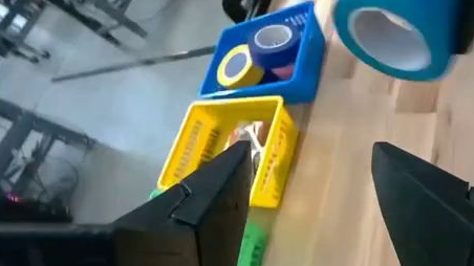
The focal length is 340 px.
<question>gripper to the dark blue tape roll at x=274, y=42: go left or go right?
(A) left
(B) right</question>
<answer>A</answer>
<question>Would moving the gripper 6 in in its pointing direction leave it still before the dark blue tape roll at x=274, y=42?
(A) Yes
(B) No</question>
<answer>A</answer>
